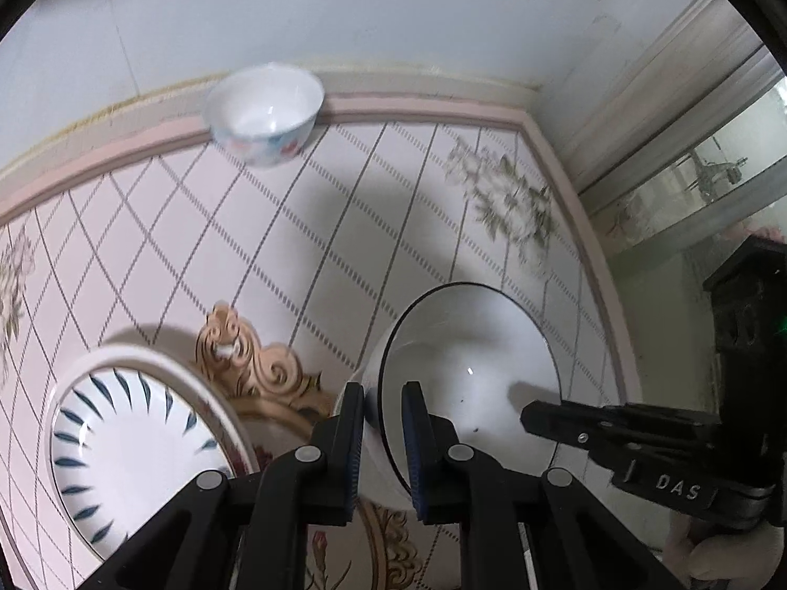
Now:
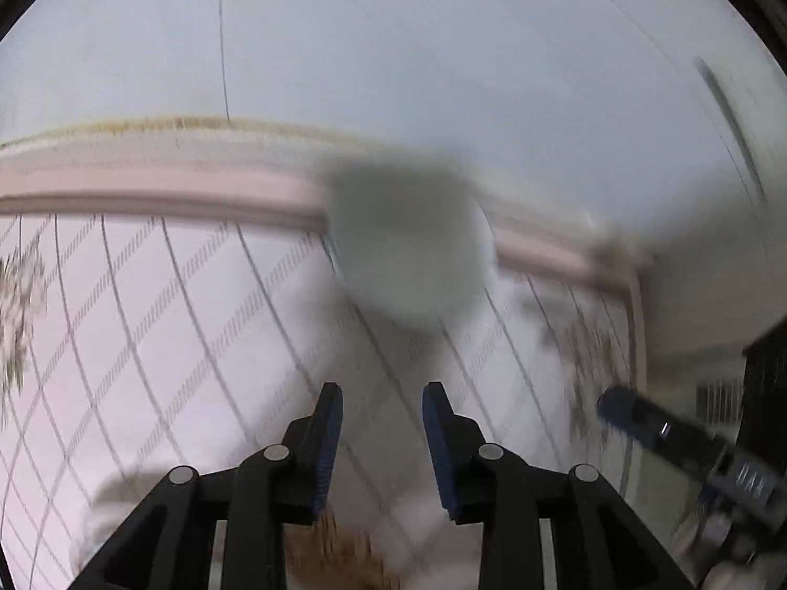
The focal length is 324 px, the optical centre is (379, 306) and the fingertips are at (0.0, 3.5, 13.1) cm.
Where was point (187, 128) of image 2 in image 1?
[115, 110]
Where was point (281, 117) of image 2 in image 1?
[174, 80]
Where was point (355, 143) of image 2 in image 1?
[222, 75]
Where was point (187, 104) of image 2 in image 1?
[112, 96]
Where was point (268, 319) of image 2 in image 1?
[183, 197]
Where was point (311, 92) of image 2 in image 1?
[183, 55]
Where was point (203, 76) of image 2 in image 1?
[117, 75]
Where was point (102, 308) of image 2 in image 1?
[73, 240]
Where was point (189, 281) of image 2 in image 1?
[130, 197]
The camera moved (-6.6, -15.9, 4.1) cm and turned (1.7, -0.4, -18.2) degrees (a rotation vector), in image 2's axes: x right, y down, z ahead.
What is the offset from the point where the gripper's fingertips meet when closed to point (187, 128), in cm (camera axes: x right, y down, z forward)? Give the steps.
Same point in image 1: (115, 110)
Lens distortion: too large to triangulate
Depth by eye ≈ 18.6 cm
Right of the camera ≈ -14.6 cm
Down from the camera ≈ -13.5 cm
From the fingertips = (right, down, depth) - fingertips = (-14.6, -13.5, 18.6) - (0.0, 3.5, 13.1) = (-14.6, -17.0, 5.5) cm
Would the fingertips close on that exact spot? no
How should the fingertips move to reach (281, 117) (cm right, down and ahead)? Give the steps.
Same point in image 1: (174, 80)
Lens distortion: too large to triangulate
Depth by eye ≈ 19.4 cm
Right of the camera ≈ -7.0 cm
Down from the camera ≈ -13.4 cm
From the fingertips = (right, down, depth) - fingertips = (-7.0, -13.4, 19.4) - (0.0, 3.5, 13.1) = (-7.0, -16.9, 6.3) cm
Would the fingertips close on that exact spot? no
